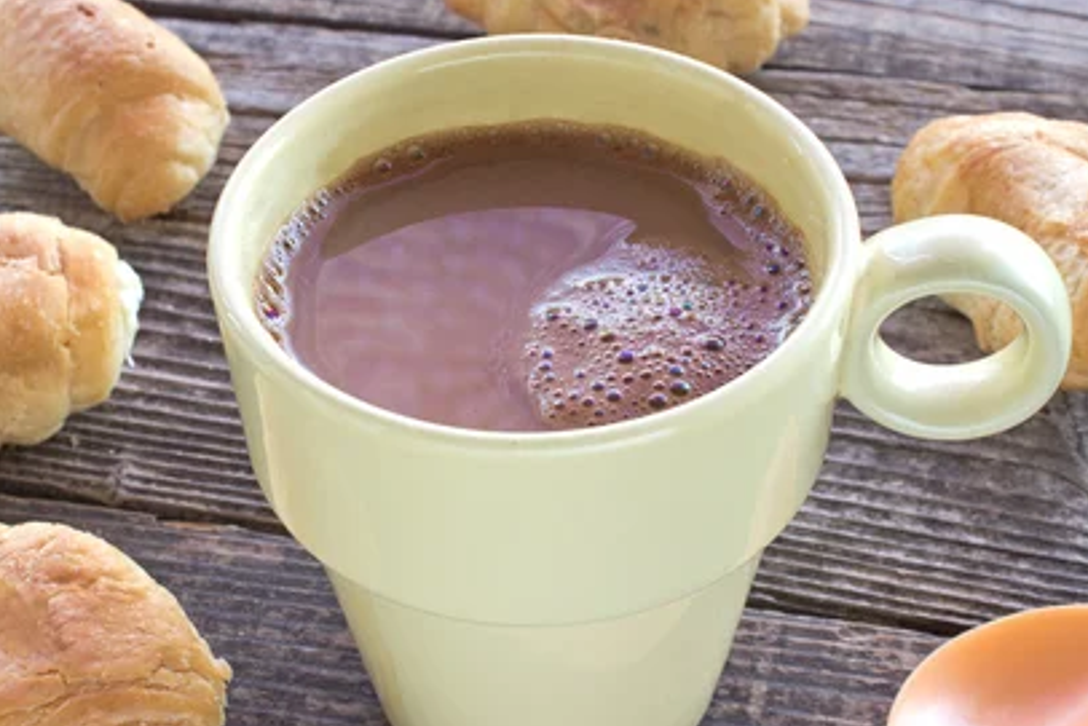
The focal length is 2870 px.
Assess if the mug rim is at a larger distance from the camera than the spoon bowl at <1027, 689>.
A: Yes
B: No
B
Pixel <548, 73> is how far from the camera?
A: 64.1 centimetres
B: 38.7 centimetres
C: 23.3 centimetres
B
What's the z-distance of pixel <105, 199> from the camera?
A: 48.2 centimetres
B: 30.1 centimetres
A
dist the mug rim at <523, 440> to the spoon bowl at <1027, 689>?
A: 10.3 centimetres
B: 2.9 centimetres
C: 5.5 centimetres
A
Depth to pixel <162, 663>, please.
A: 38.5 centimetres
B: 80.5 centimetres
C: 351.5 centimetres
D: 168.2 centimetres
A
